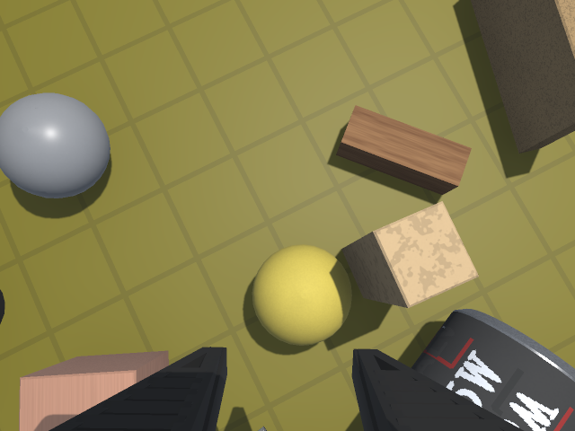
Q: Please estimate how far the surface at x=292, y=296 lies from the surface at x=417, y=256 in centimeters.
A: 6
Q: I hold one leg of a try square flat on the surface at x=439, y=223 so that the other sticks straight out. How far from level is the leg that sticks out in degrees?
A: 90
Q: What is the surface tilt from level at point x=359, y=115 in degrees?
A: 0
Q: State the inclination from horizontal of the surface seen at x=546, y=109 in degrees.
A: 90
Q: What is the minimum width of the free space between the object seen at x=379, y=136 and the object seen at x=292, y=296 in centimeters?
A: 6
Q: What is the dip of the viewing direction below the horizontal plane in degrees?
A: 82
